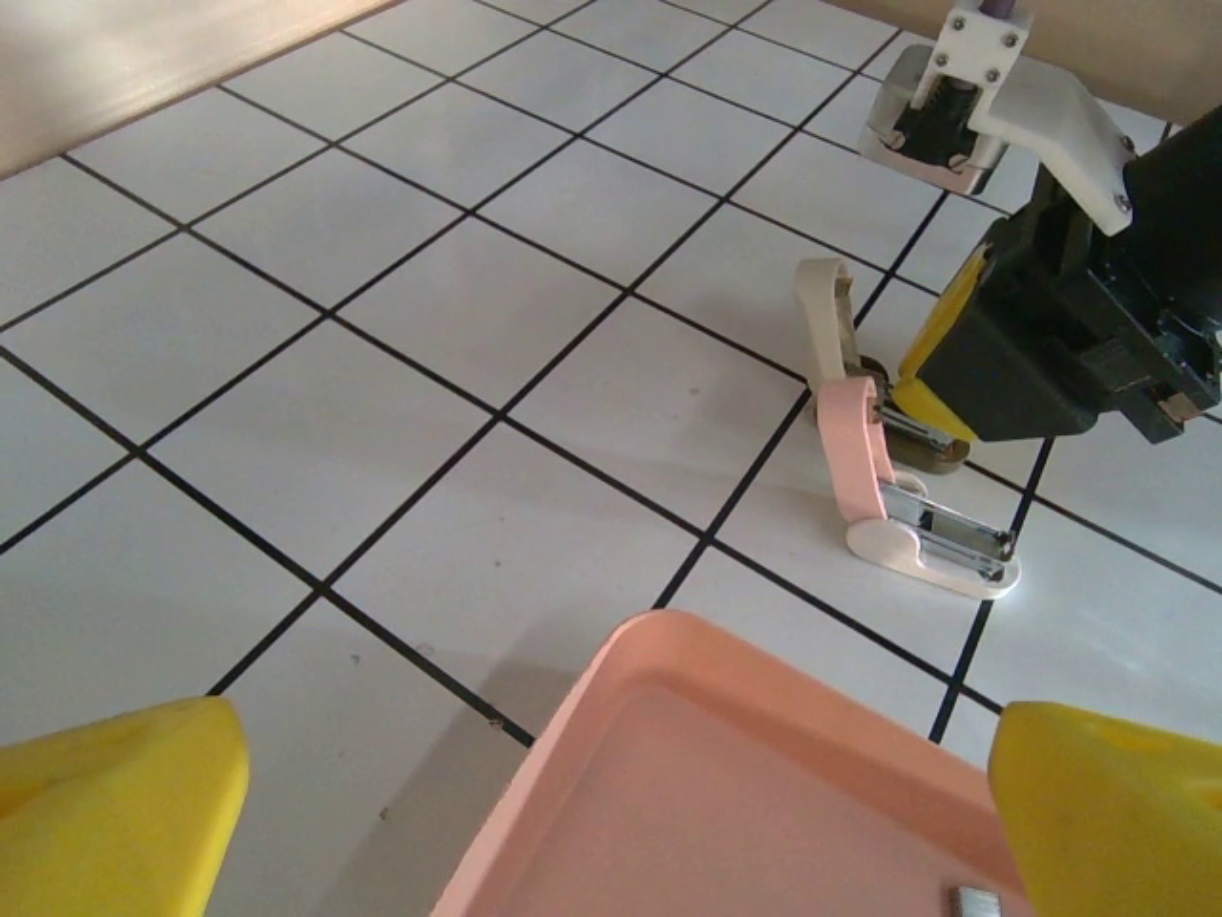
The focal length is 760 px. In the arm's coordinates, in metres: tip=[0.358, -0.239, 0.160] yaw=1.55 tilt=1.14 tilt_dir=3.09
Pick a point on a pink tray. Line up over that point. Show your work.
Pink tray: at (701, 782)
Going straight down, the gripper lands: below the picture
Error right in the picture ~ 0.038 m
Error up in the picture ~ 0.038 m
Picture right, in the arm's axes = (cos(yaw), sin(yaw)) = (cos(1.55), sin(1.55)) = (0.021, 1.000)
Picture up, in the arm's axes = (-sin(yaw), cos(yaw)) = (-1.000, 0.021)
Move = error right * picture right + error up * picture up = 0.038 * (0.021, 1.000) + 0.038 * (-1.000, 0.021) = (-0.037, 0.039) m
New position = tip + move = (0.358, -0.239) + (-0.037, 0.039) = (0.321, -0.200) m
Length of the move = sqrt((-0.037)**2 + 0.039**2) = 0.054 m
Lined up before the move (within 0.02 m)? 0.054 >= 0.02, so no
